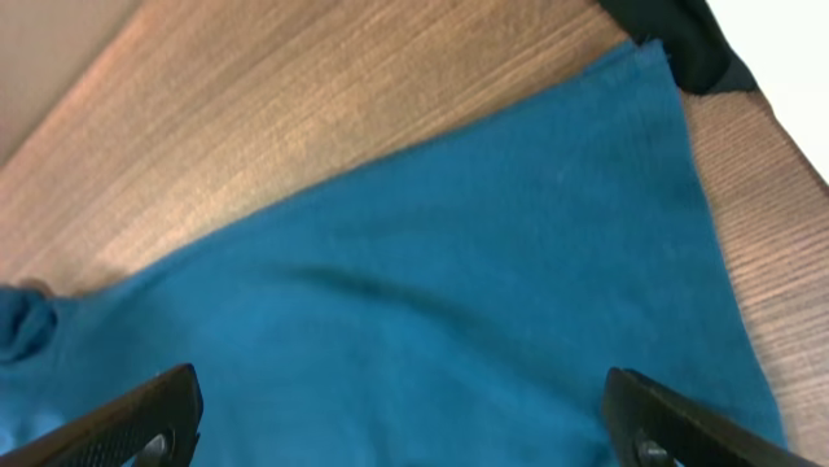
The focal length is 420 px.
[request] After turning this image 90 degrees to the left, is the dark garment @ (678, 21) in the top or bottom half?
[reply] Top.
[request] After exchanging the two side halves of this picture, would the right half contain the part of the dark garment @ (678, 21)?
[reply] No.
